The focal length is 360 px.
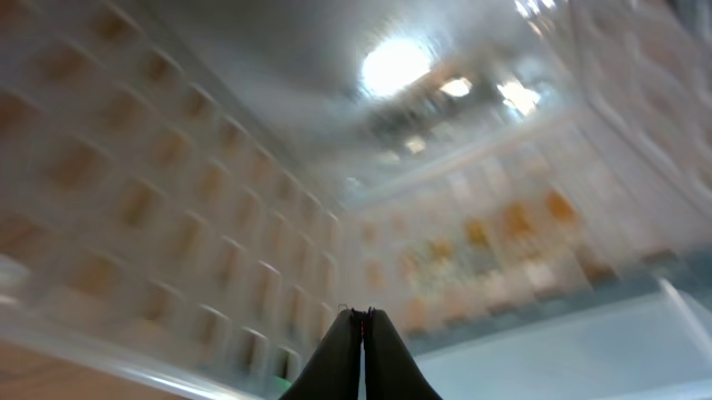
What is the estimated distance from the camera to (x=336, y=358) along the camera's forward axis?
6.6cm
